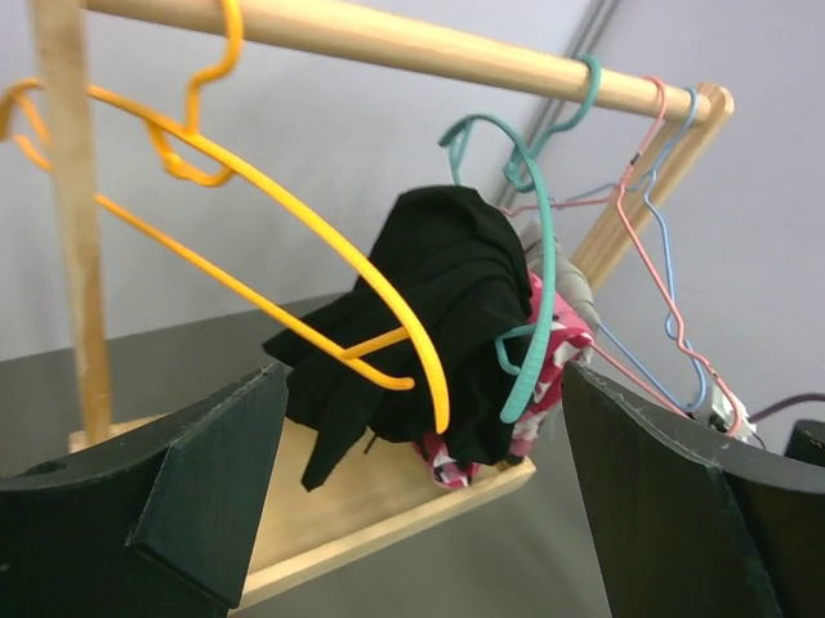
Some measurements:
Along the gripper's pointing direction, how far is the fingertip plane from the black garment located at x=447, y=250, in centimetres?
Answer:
24.5
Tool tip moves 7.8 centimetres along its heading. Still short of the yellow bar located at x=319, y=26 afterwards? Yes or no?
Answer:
yes
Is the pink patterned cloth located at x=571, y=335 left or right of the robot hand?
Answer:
right
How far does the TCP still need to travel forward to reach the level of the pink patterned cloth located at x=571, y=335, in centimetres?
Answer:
21.3
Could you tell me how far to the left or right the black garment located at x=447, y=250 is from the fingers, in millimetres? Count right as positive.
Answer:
+22
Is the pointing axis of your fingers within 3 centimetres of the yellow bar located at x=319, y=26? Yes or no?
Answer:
no
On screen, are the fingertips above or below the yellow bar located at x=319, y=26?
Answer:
below
